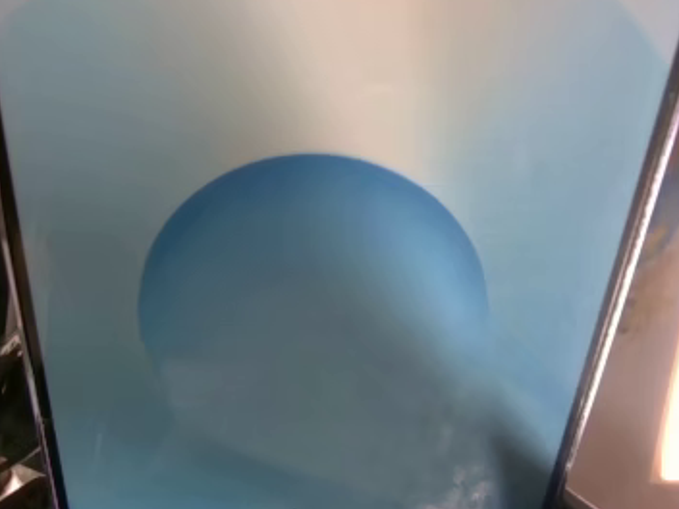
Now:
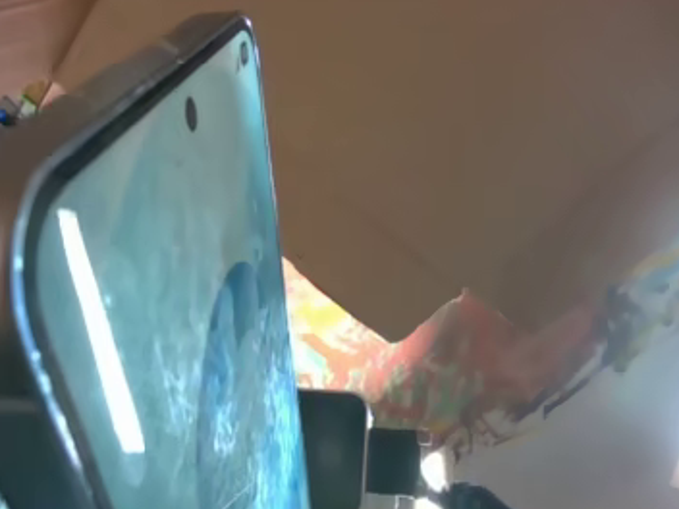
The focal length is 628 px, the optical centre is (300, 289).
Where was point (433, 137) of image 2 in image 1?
hidden
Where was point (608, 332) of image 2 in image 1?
hidden
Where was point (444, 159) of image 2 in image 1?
hidden
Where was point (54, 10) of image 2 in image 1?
hidden
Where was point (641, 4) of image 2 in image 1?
hidden
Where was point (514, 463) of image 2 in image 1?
hidden
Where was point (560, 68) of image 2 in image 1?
hidden
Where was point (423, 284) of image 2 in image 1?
hidden
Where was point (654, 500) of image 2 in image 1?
[640, 504]
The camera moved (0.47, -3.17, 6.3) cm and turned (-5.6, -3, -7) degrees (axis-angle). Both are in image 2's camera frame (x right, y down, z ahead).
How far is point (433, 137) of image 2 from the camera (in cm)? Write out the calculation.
Same point in image 1: hidden, so can't triangulate
Depth ≈ 81.1 cm
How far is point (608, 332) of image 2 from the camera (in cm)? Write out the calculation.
Same point in image 1: hidden, so can't triangulate
Depth ≈ 235.7 cm
